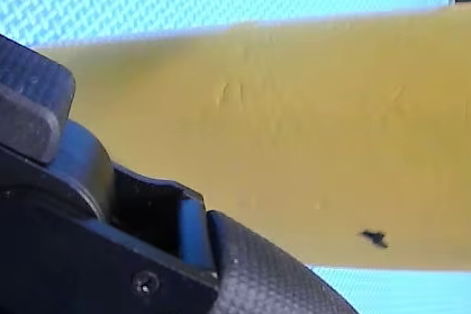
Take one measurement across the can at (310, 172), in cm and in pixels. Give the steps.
Real span ≈ 5.3 cm
Edges: (296, 23), (320, 265)
Span in the image = √((320 − 296)² + (265 − 23)²) = 243 px
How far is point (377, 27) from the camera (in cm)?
15.5
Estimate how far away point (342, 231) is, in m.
0.154
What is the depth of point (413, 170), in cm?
14.3
